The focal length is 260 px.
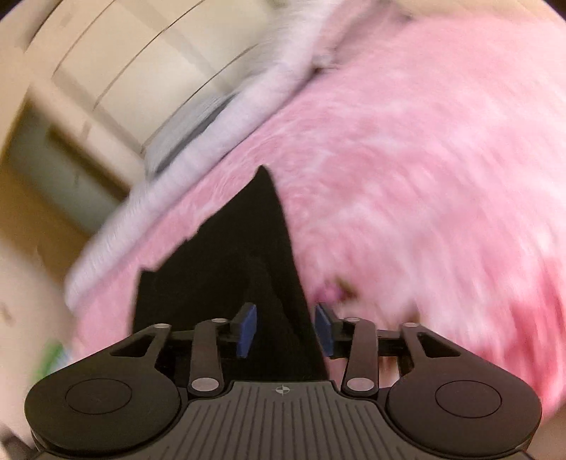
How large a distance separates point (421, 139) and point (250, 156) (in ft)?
1.50

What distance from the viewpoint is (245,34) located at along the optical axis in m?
1.64

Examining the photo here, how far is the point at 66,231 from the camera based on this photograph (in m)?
1.93

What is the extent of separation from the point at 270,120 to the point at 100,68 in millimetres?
1975

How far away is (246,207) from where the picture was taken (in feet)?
1.47

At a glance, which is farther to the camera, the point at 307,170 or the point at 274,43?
the point at 274,43

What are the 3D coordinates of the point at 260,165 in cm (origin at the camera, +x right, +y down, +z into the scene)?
(-5.1, -17.7, 56.3)

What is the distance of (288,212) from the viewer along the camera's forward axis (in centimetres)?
36.8

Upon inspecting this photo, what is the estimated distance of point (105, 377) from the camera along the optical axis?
0.05 metres

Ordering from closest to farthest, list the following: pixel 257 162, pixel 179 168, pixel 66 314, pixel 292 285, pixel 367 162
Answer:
pixel 292 285 → pixel 367 162 → pixel 257 162 → pixel 179 168 → pixel 66 314

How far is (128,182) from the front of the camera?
6.604 ft

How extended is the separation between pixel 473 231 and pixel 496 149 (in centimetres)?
10.1

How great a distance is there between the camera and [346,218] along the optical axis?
27.6cm

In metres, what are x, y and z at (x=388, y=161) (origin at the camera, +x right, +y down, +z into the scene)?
(0.126, -0.101, 0.286)

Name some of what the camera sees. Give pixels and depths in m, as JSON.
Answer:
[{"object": "pink blanket", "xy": [424, 176], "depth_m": 0.233}]

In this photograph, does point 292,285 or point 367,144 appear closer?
point 292,285

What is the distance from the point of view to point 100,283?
0.95 m

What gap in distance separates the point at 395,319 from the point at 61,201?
4022 mm
